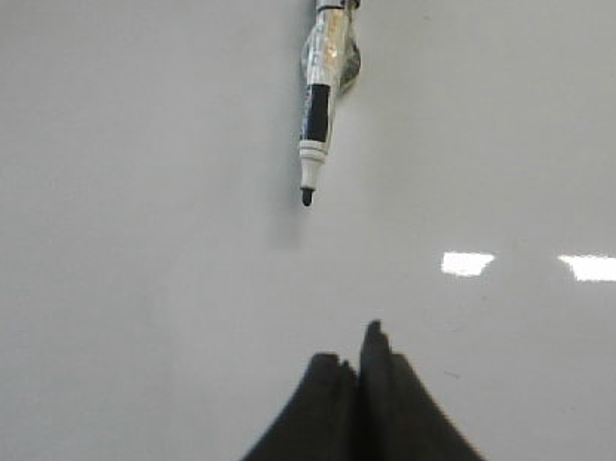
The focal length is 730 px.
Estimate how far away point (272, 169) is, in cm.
37.2
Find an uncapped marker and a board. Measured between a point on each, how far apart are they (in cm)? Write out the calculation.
Uncapped marker: pixel (325, 60), depth ≈ 35.2 cm
Board: pixel (598, 97), depth ≈ 37.0 cm
Difference across the image ≈ 13.8 cm
Depth difference = 37.0 − 35.2 = 1.8 cm
Total distance = √(difference across the image² + depth difference²) = √(13.8² + 1.8²) = 13.9 cm
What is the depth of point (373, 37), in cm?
37.7
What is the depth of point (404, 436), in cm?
9.3
